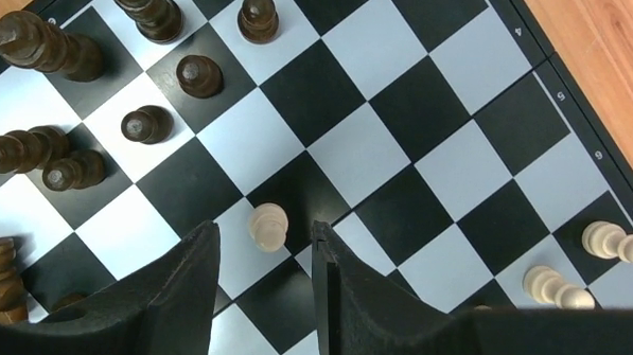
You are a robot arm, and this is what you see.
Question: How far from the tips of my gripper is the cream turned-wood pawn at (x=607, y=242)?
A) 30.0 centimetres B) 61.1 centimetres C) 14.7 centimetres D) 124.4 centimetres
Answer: C) 14.7 centimetres

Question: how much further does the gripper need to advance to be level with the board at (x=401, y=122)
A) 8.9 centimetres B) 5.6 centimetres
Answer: B) 5.6 centimetres

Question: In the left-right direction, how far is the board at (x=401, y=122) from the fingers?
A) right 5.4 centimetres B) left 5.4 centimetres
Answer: A) right 5.4 centimetres

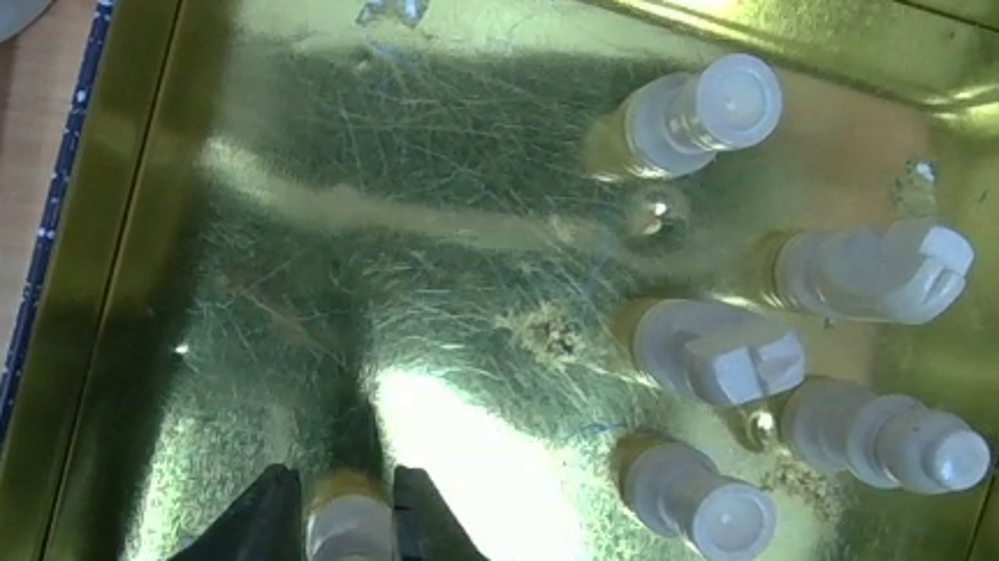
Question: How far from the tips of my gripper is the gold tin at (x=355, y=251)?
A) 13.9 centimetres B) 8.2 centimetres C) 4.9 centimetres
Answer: C) 4.9 centimetres

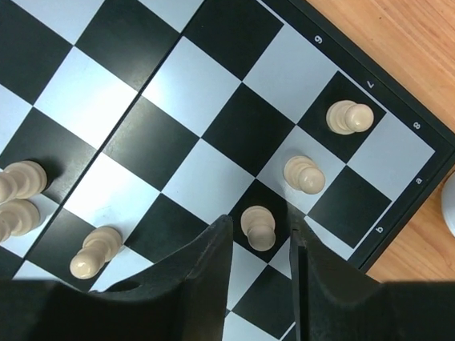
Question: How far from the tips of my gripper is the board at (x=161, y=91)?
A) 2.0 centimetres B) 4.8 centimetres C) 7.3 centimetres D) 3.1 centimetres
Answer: C) 7.3 centimetres

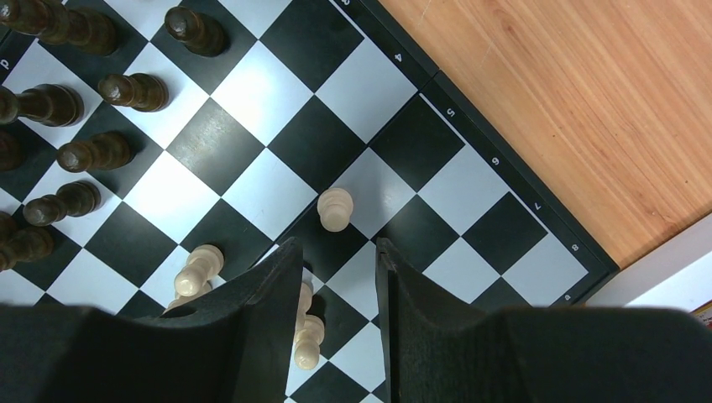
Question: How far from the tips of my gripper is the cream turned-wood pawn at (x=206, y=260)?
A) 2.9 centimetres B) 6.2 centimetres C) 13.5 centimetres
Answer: B) 6.2 centimetres

